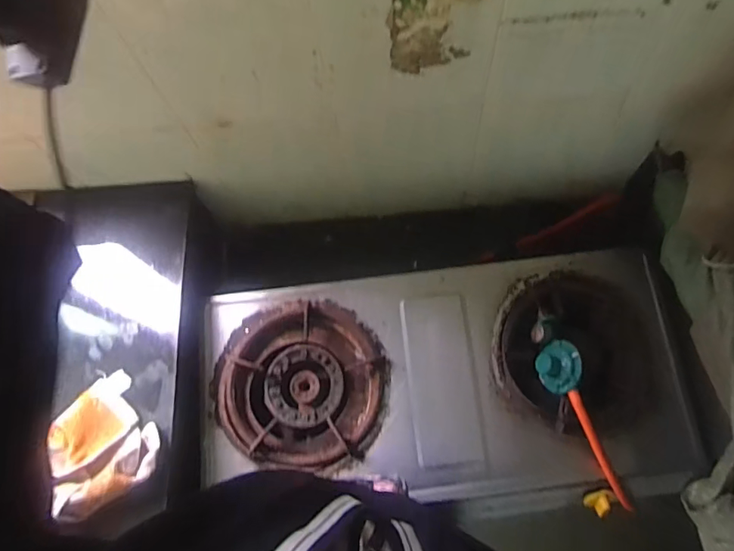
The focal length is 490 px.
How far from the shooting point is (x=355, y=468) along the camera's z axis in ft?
2.270

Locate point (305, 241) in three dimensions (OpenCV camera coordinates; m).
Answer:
(-0.114, -0.064, 0.931)

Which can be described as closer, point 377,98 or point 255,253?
point 377,98

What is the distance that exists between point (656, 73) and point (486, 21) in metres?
0.256

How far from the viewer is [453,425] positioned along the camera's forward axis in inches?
27.53

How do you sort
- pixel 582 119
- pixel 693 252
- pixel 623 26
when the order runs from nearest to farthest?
pixel 623 26
pixel 693 252
pixel 582 119

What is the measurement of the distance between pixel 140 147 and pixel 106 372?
311 millimetres

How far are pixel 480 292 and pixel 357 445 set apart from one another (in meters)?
0.289

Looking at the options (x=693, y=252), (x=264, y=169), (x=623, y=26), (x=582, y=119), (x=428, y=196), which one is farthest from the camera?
(x=428, y=196)

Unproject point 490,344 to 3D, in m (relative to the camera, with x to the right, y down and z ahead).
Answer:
(0.185, 0.104, 0.715)

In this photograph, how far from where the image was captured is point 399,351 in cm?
72.6

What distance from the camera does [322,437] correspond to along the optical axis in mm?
737

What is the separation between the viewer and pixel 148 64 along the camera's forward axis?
0.557 meters

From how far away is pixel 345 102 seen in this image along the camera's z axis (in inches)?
24.86

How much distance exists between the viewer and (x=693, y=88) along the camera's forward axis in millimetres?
616

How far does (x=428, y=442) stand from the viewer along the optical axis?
69.4 centimetres

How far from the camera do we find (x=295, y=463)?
69.3 cm

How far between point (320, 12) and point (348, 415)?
1.726 feet

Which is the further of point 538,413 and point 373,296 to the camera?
point 373,296

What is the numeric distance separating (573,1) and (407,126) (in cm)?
25.5

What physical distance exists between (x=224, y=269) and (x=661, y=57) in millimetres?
761

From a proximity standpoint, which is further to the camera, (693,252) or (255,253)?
(255,253)

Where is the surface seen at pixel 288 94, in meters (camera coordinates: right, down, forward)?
(-0.095, -0.221, 0.610)
